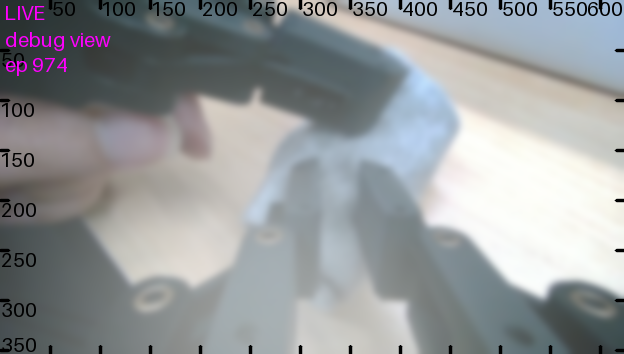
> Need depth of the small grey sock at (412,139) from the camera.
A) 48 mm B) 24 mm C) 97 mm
C)
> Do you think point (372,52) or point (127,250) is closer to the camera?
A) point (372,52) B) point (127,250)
A)
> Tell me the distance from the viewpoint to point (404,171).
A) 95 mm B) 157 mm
A)
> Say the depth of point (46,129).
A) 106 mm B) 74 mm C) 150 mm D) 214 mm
B)
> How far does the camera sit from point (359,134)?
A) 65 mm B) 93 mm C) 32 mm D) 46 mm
B)
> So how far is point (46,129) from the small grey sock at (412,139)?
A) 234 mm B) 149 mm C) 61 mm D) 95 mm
D)
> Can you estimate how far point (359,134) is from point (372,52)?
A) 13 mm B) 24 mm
B)
